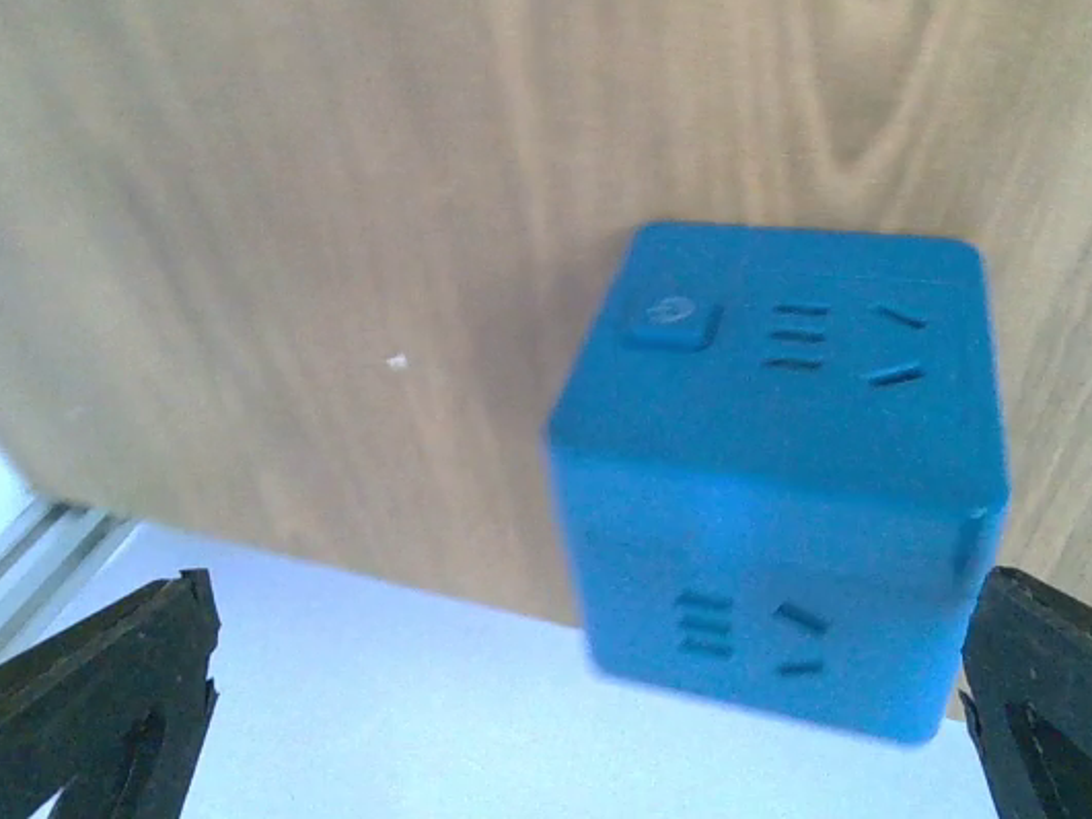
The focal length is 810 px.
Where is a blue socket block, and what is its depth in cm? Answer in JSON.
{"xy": [778, 439], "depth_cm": 10.5}
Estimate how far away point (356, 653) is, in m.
0.307
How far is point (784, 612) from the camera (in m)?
0.114
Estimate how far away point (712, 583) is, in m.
0.114
